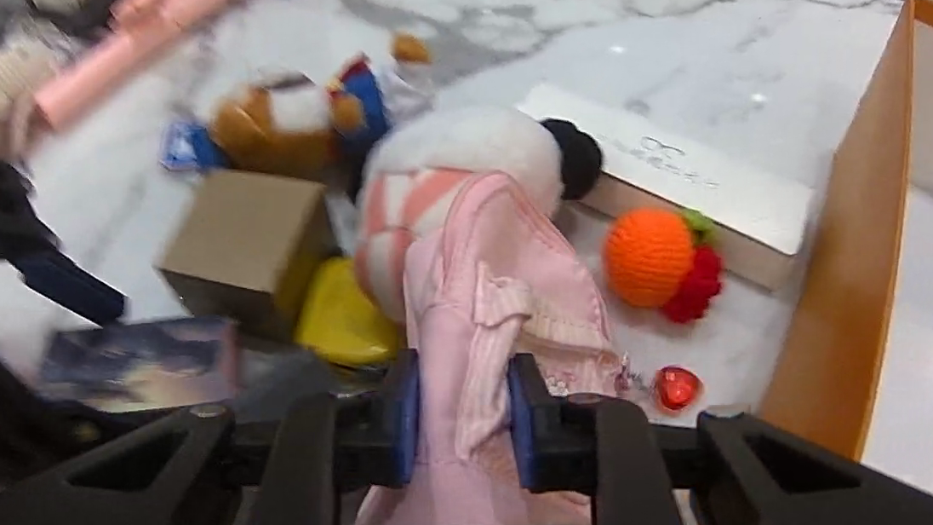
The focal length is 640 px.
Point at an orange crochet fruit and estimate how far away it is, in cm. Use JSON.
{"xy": [650, 250], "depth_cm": 24.9}
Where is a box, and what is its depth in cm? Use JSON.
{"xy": [244, 254], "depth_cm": 24.3}
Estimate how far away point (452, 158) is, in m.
0.236
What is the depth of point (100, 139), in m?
0.354
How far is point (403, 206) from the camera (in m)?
0.216
